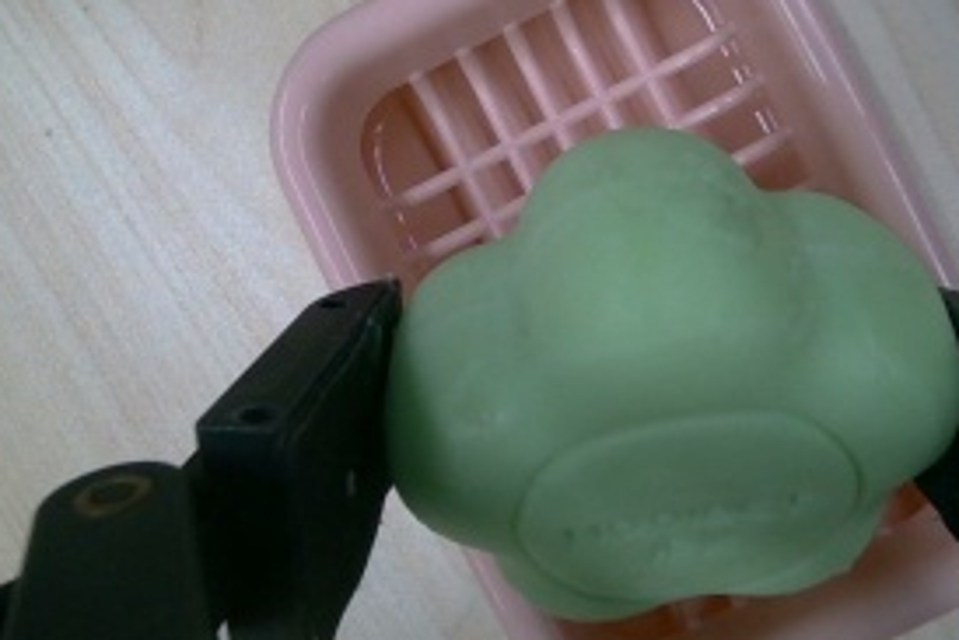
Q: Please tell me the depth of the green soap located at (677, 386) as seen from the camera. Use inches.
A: approx. 2.6 inches
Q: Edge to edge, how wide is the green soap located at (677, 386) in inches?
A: approx. 1.9 inches
